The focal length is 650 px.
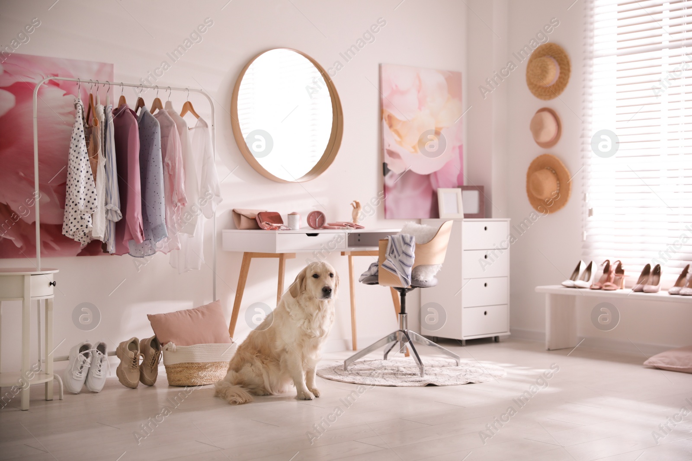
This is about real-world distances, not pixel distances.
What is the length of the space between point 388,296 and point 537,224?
4.53 feet

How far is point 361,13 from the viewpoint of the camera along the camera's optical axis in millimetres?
5078

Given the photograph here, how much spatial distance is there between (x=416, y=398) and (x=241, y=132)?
2.18 m

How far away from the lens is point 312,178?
481 centimetres

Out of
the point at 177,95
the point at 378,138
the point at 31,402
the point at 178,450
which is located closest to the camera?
the point at 178,450

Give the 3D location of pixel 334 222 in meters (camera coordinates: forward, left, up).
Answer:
(4.84, 0.09, 0.06)

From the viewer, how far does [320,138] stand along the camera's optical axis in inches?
194

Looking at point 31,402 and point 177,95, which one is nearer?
point 31,402

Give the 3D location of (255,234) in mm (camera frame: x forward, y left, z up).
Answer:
(4164, 580, -28)

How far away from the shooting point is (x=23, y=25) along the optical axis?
364 centimetres

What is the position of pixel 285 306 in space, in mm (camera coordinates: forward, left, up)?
(3344, 310, -393)

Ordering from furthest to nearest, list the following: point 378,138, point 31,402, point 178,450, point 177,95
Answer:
point 378,138 → point 177,95 → point 31,402 → point 178,450

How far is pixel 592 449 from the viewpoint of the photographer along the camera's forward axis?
2.48 meters

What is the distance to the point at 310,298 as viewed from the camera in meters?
3.32

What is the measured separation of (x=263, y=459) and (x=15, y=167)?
2.29 metres

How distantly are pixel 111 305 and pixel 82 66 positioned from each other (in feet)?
4.68

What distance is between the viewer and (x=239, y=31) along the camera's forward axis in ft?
14.6

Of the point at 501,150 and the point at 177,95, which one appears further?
the point at 501,150

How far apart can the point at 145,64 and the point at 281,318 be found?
1.88 meters

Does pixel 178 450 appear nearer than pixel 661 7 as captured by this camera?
Yes

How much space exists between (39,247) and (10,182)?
437 millimetres

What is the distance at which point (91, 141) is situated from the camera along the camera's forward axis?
361cm

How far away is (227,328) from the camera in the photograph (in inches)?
155
